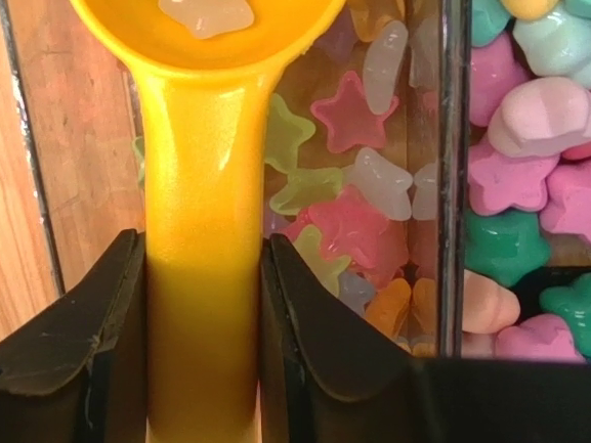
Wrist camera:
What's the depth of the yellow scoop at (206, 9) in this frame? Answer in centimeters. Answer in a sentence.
The distance between the lens and the yellow scoop at (206, 9) is 10.7 cm.
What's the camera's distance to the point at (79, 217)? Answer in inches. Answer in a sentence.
The point at (79, 217) is at a depth of 7.7 in.
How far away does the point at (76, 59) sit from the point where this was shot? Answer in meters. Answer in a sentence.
The range from the camera to the point at (76, 59) is 0.175 m.
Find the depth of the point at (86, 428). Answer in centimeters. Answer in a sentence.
Measured from the camera, the point at (86, 428) is 6.3 cm away.
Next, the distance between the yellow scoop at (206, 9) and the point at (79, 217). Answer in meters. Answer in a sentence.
Measured in 3D, the distance from the yellow scoop at (206, 9) to the point at (79, 217) is 0.107 m.
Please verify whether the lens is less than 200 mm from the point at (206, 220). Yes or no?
Yes
